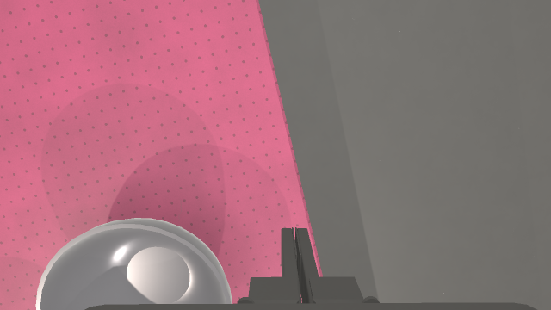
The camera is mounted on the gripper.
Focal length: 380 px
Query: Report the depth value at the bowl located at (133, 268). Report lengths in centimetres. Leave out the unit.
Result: 30.3
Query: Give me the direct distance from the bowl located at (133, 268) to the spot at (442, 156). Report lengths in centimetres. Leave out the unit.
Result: 81.1
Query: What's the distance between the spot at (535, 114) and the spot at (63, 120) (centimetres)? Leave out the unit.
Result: 99.4
